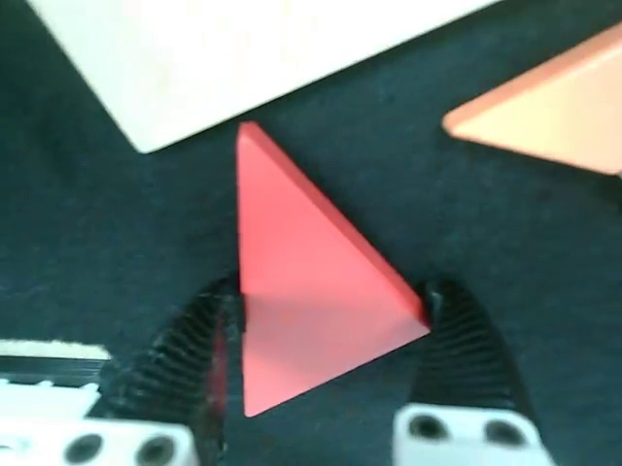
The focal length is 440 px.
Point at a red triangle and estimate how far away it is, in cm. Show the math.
Pixel: (328, 308)
Edge pixels: (240, 269), (388, 264)
Span in the image = sqrt((388 - 240)^2 + (269 - 264)^2) = 148 px
True span ≈ 3.6 cm
Distance = focal length * true span / span in the image = 440 * 3.6 / 148 = 10.7 cm
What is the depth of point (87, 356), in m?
0.139
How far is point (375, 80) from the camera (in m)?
0.082
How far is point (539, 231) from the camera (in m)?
0.096
